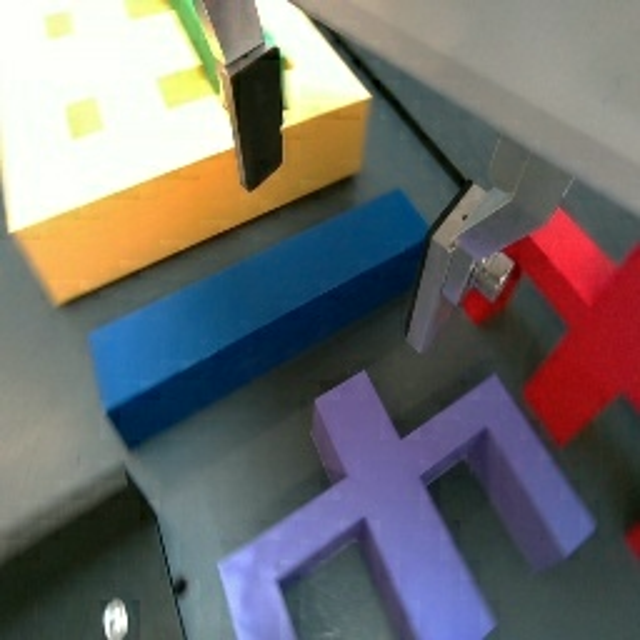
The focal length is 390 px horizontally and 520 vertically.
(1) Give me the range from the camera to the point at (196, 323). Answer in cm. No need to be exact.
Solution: 20 cm
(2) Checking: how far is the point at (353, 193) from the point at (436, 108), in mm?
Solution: 100 mm
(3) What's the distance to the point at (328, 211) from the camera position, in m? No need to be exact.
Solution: 0.30 m
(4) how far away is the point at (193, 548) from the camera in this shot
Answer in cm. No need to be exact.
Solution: 19 cm
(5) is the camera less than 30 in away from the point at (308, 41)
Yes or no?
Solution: yes
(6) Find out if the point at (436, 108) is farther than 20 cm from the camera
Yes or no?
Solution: yes
